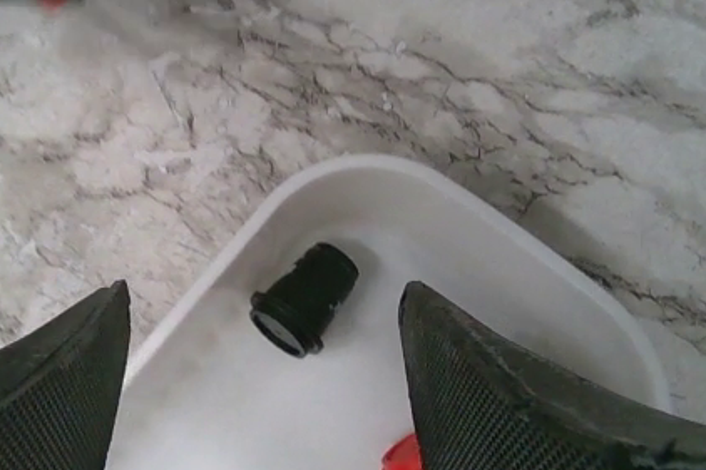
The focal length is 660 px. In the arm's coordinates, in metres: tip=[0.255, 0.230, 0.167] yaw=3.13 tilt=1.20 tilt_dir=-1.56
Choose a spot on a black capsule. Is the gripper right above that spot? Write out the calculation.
Black capsule: at (305, 300)
Spot straight below the gripper: (284, 370)
Error right in the image ≈ 0.011 m
Error up in the image ≈ 0.025 m
Image right, in the arm's axes = (cos(yaw), sin(yaw)) = (cos(3.13), sin(3.13)) = (-1.000, 0.012)
Image up, in the arm's axes = (-sin(yaw), cos(yaw)) = (-0.012, -1.000)
Move = error right · image right + error up · image up = 0.011 · (-1.000, 0.012) + 0.025 · (-0.012, -1.000) = (-0.011, -0.025) m
New position = tip + move = (0.255, 0.230) + (-0.011, -0.025) = (0.244, 0.205) m
Length of the move = √((-0.011)² + (-0.025)²) = 0.027 m
Lined up (within 0.02 m)? 0.027 ≥ 0.02, so no
